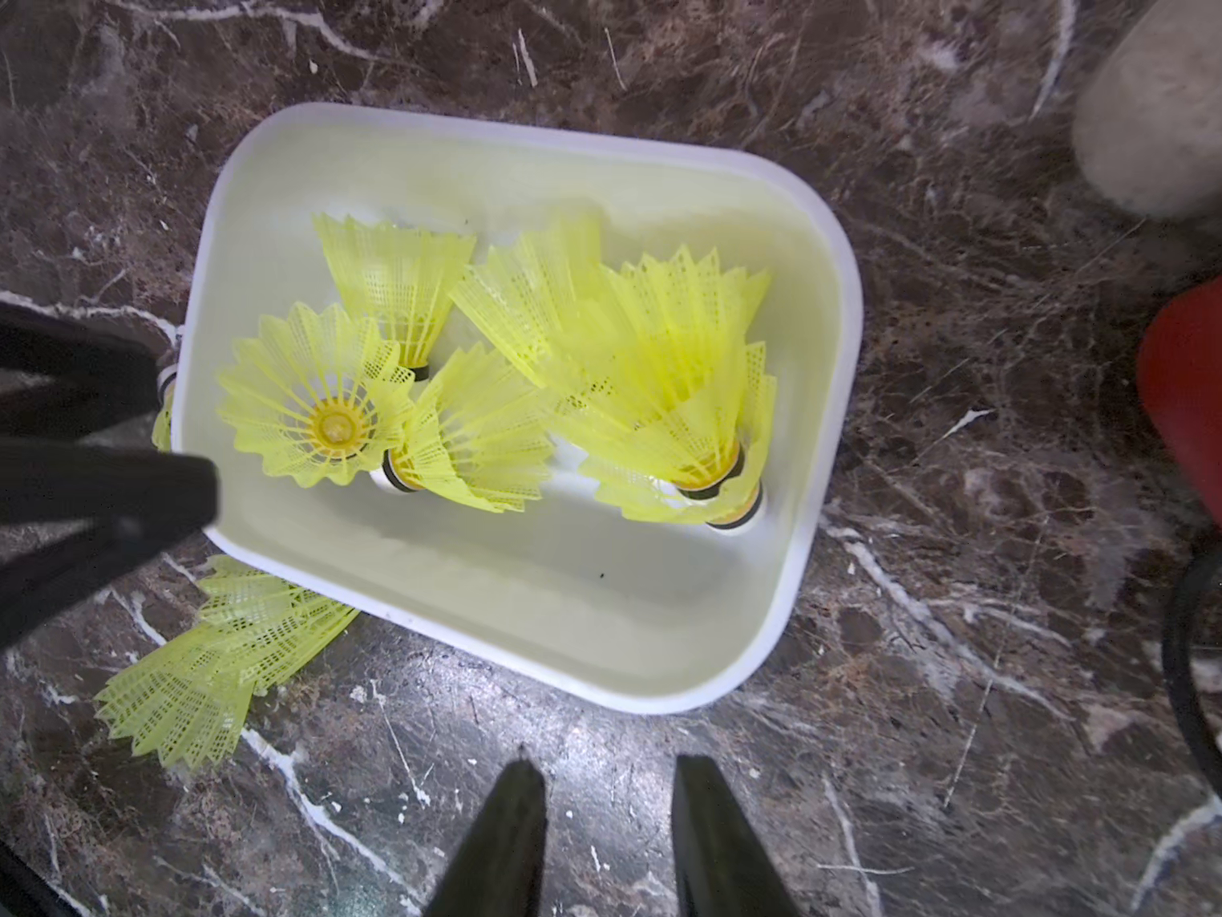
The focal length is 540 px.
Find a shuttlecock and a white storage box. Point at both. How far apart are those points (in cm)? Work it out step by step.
Shuttlecock: at (315, 406), depth ≈ 21.6 cm
White storage box: at (636, 613), depth ≈ 23.0 cm
Gap in the image plane ≈ 15.2 cm
Depth gap = 23.0 - 21.6 = 1.4 cm
Total distance = √(gap in the image plane² + depth gap²) = √(15.2² + 1.4²) = 15.3 cm
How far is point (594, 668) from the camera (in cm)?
18.1
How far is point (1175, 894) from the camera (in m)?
0.187
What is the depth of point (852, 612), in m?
0.213
